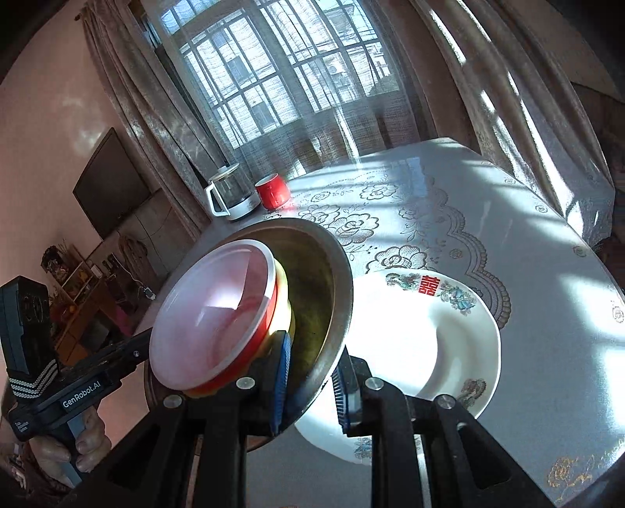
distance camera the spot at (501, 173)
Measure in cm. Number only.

38.0

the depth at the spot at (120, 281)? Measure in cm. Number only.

181.4

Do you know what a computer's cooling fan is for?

It moves air past the hot parts to keep them from overheating.

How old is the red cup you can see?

I can't tell the cup's age from a photo.

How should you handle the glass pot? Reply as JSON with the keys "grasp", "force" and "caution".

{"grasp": "by the handle", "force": "firm but gentle", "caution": "keep it upright and avoid knocking the glass"}

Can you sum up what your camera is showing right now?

I see a table by a sunny curtained window, with nested bowls in a metal basin, a patterned white dish, a glass pot and a red cup, and my gripper in the foreground.

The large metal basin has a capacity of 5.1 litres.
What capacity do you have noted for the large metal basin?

5.1 litres

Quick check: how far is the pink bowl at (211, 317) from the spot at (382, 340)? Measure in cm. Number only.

16.2

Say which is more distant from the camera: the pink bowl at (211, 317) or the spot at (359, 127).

spot at (359, 127)

